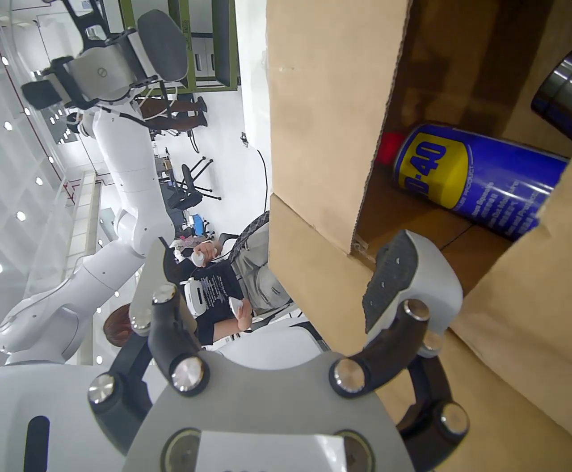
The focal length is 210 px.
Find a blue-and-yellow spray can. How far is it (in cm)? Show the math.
Position in the image: (474, 178)
Endpoints: (456, 213), (491, 138)
Size in the image = √((491 - 456)² + (213 - 138)²) = 83 px
Real size ≈ 5.9 cm
Distance from the camera = focal length × real size / size in the image = 210 × 5.9 / 83 = 14.9 cm
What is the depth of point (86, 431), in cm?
24.0
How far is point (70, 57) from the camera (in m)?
0.19
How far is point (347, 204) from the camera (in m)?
0.14
